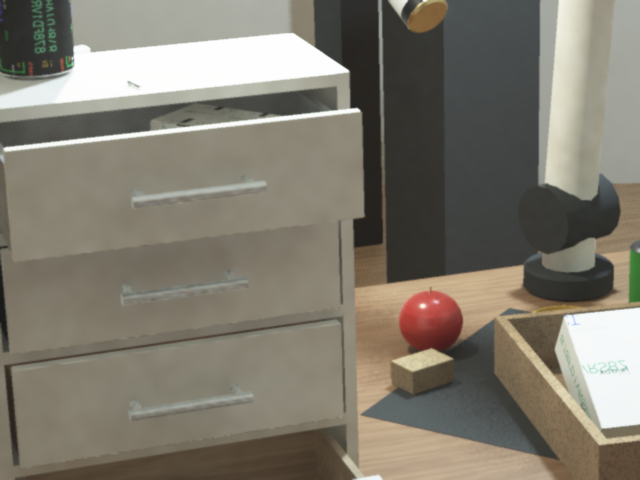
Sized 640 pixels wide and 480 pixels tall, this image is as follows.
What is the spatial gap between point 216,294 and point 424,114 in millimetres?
1811

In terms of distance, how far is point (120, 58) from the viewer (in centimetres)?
184.7

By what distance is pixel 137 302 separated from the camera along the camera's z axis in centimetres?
171.8

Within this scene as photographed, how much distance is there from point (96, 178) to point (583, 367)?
0.674m

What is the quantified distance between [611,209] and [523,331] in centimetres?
33.2

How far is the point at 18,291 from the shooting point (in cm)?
171.5

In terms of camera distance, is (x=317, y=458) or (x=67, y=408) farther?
(x=317, y=458)

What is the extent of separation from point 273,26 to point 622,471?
3471 mm

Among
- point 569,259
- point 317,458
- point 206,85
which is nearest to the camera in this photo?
point 206,85

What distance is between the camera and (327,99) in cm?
179.9

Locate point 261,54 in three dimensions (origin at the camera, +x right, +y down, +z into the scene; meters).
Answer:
(-0.058, -0.185, 1.845)

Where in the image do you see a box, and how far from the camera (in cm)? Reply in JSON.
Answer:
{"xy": [422, 371], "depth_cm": 223.3}

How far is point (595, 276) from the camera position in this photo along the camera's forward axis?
2.512 m

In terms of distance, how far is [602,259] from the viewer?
8.436 feet

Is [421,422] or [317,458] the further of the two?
[421,422]

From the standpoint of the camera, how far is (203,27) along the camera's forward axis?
17.313 feet

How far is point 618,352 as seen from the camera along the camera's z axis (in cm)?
206.3

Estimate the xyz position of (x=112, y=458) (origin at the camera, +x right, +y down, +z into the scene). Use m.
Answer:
(-0.203, 0.214, 1.810)
